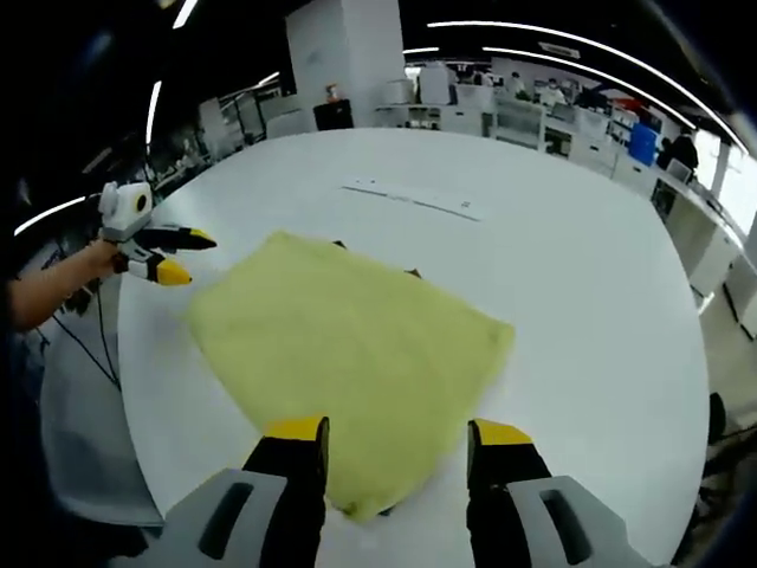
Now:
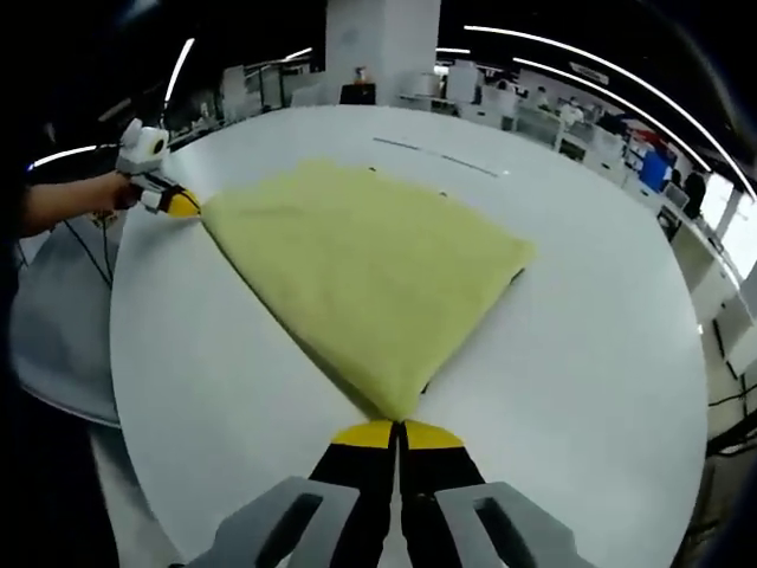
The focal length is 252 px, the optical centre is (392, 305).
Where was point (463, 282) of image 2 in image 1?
[423, 419]
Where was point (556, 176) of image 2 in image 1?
[544, 195]
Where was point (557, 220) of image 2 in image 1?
[545, 274]
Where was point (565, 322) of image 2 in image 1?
[537, 433]
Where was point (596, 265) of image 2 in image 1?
[588, 332]
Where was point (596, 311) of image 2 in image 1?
[578, 404]
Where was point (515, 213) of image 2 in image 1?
[494, 282]
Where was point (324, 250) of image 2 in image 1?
[292, 387]
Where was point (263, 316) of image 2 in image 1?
hidden
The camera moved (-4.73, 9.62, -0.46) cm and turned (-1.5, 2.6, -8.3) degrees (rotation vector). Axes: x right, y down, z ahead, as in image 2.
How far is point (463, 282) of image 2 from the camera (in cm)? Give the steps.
Same point in image 1: (423, 419)
Lens distortion: too large to triangulate
Depth by eye ≈ 17.4 cm
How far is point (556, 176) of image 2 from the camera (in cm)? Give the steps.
Same point in image 1: (544, 195)
Lens distortion: too large to triangulate
Depth by eye ≈ 41.1 cm
